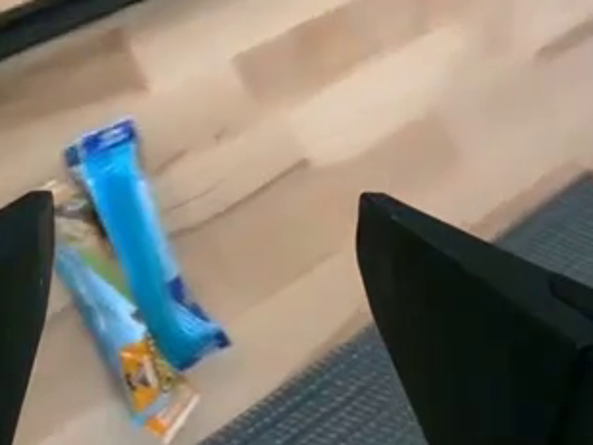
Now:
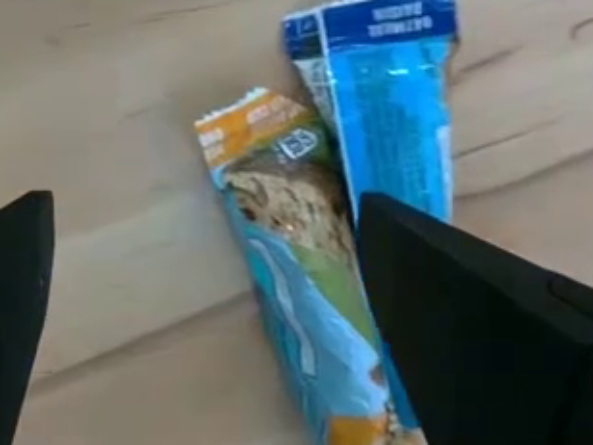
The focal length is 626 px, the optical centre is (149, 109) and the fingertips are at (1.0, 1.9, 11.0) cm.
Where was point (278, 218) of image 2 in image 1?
[67, 239]
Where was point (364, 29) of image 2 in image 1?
[97, 145]
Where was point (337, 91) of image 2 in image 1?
[91, 179]
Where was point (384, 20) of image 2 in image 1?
[105, 139]
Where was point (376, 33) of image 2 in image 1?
[103, 146]
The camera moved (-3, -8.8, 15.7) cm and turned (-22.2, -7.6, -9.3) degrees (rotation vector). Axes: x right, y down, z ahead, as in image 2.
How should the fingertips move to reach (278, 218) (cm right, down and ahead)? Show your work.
Same point in image 1: (67, 239)
Lens distortion: small
With the camera's turn undone = (67, 239) rotated by (22.2, 7.6, 9.3) degrees = (151, -14)
Disparity in y = -14 − 218 = -232 px
Pixels from centre = -14 − 109 = -123 px
Depth = (focal length × move down − pixels from centre × move ahead) / disparity = (626 × (-8.8) − (-123) × 15.7) / (-232) = (-5508.8 − (-1931.1)) / (-232) = -3577.7 / (-232) = 15.4 cm
Right of the camera = (x − centre x) × depth / focal length = (278 − 149) × 15.4 / 626 = 3.2 cm
Down from the camera = (y − centre y) × depth / focal length = (218 − 109) × 15.4 / 626 = 2.7 cm
Offset = (right, down, depth) − fingertips = (3.2, 2.7, 15.4) − (1.0, 1.9, 11.0) = (2.2, 0.8, 4.4) cm
Is that point where the fingertips would close? no
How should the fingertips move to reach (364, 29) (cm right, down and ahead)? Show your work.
Same point in image 1: (97, 145)
Lens distortion: small
With the camera's turn undone = (97, 145) rotated by (22.2, 7.6, 9.3) degrees = (196, -107)
Disparity in x = 196 − 364 = -168 px
Pixels from centre = 196 − 149 = 47 px
Depth = (focal length × move right − pixels from centre × move ahead) / disparity = (626 × (-3) − 47 × 15.7) / (-168) = (-1878 − 737.9) / (-168) = -2615.9 / (-168) = 15.6 cm
Right of the camera = (x − centre x) × depth / focal length = (364 − 149) × 15.6 / 626 = 5.4 cm
Down from the camera = (y − centre y) × depth / focal length = (29 − 109) × 15.6 / 626 = -2.0 cm
Offset = (right, down, depth) − fingertips = (5.4, -2.0, 15.6) − (1.0, 1.9, 11.0) = (4.4, -3.9, 4.6) cm
Is that point where the fingertips would close? no
